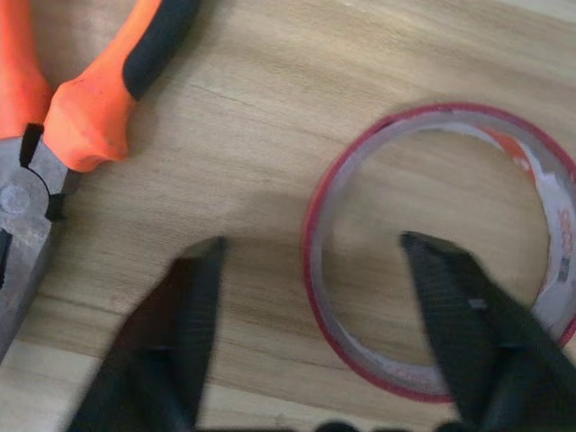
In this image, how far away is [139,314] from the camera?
2.77 inches

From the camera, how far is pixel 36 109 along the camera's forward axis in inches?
3.65

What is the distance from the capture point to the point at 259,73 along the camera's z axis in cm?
11.0

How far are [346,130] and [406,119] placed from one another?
19 millimetres

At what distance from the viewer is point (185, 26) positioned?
0.098m

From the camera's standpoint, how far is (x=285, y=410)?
119 millimetres

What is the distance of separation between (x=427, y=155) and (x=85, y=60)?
4.30 inches

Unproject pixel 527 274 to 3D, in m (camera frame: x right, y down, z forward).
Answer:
(0.085, 0.020, 0.124)

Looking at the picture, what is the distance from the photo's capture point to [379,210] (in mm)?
117

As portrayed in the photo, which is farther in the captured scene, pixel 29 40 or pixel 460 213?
pixel 460 213

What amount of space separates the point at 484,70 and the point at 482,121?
17 mm

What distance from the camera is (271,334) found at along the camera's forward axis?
0.379ft

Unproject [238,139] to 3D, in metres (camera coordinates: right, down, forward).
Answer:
(-0.014, -0.024, 0.111)

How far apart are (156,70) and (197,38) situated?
18mm

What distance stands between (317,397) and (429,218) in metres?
0.071

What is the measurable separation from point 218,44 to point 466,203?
0.314ft

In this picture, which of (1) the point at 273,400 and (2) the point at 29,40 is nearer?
(2) the point at 29,40

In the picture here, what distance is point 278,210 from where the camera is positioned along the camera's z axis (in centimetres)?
11.4

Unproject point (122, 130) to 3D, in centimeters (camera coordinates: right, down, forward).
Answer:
(-4.5, -2.4, 9.9)

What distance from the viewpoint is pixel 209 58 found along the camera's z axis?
10.8cm
